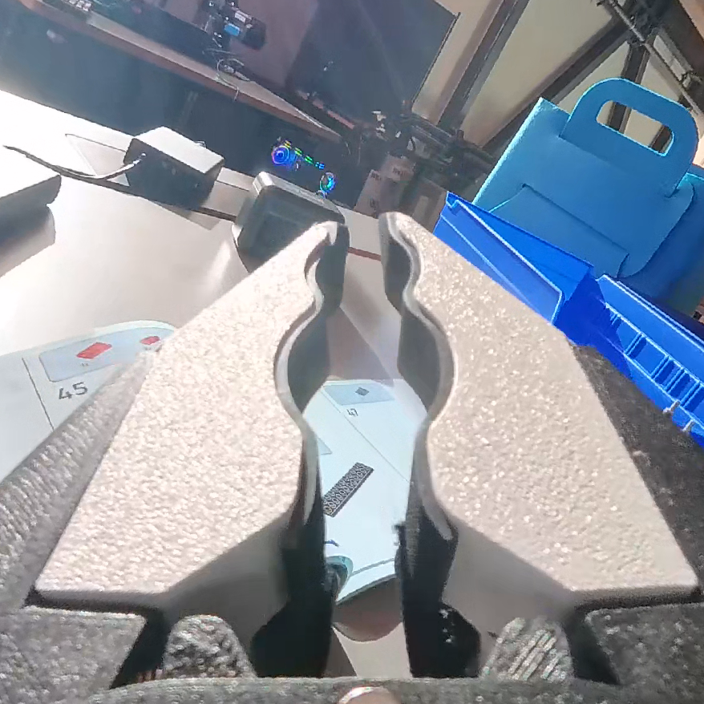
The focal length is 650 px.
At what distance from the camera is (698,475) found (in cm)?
7.6

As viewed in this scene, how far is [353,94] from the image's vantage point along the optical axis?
464.5cm

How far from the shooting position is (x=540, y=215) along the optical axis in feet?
2.97

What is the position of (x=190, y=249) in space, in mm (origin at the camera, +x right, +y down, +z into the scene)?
(-116, -77, 466)

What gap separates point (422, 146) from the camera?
13.424 ft

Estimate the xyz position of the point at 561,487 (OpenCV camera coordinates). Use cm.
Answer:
(2.4, 1.5, 7.6)

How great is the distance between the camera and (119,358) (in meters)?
0.25

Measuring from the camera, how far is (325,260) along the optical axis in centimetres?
11.8

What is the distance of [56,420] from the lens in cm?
22.4

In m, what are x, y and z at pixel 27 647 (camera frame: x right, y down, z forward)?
(-0.030, 0.027, 0.063)

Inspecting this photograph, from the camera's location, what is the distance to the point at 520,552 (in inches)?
2.72

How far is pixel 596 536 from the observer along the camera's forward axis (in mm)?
71
